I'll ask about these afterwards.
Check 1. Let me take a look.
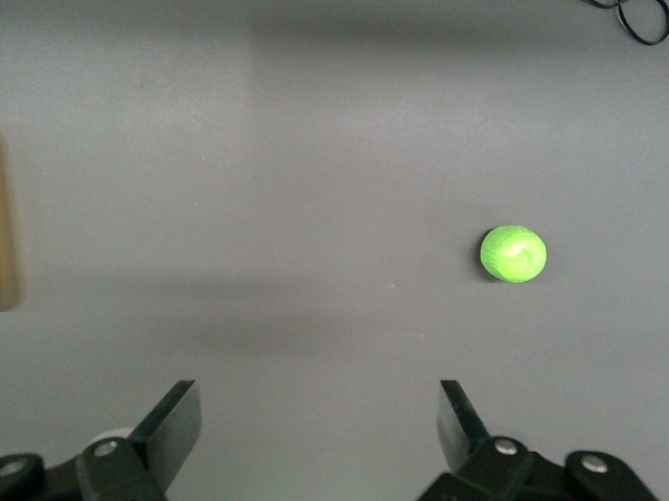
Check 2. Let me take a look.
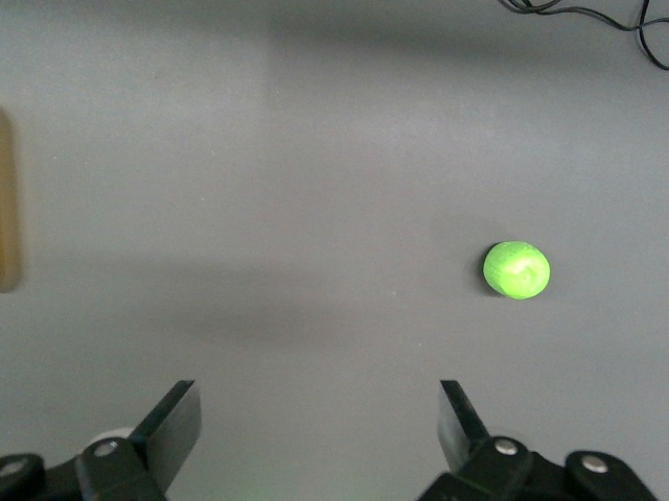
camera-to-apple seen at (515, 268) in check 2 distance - 48.0 centimetres.
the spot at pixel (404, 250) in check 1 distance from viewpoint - 55.2 centimetres.
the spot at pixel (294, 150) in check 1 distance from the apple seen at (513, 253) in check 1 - 30.2 centimetres.
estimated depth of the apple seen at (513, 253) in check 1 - 47.9 centimetres.
